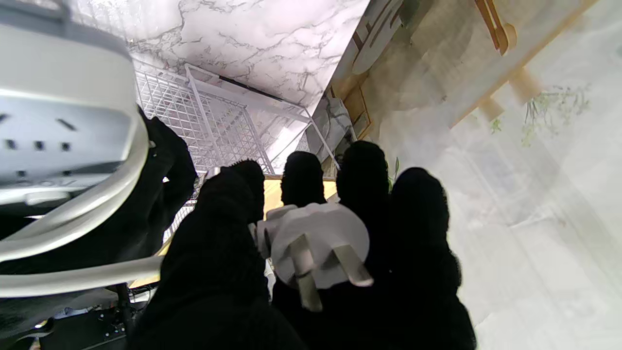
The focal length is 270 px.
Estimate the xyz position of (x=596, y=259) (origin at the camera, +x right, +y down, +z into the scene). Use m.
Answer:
(0.396, 0.100, 0.354)

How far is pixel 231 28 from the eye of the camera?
0.332 m

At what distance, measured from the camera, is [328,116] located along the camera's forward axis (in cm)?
97.9

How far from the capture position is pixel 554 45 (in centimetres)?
37.5

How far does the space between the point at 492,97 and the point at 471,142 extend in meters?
0.082

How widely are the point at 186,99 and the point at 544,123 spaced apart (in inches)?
20.60

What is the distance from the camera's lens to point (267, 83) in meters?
0.438

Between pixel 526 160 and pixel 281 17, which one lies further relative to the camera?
pixel 526 160

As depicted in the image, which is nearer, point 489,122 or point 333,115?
point 489,122

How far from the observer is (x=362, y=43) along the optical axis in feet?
2.558

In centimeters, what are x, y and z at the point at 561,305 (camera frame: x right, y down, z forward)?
(38.9, 18.2, 39.7)

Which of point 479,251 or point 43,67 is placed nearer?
point 43,67

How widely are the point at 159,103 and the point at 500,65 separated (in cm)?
54.6

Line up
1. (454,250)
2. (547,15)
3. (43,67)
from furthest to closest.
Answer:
(454,250) → (547,15) → (43,67)

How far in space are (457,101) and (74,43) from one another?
58.9 cm

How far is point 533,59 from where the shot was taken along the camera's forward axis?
0.399m

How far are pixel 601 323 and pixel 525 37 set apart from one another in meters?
0.428

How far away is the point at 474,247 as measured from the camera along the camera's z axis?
0.516 meters

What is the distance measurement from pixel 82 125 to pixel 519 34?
57.4 cm

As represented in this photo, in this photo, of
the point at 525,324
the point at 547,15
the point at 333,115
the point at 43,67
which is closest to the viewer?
the point at 43,67

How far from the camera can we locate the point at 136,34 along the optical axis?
0.292 metres

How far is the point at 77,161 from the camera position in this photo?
8.5 cm

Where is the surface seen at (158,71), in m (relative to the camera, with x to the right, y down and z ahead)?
(-0.190, -0.148, 0.341)
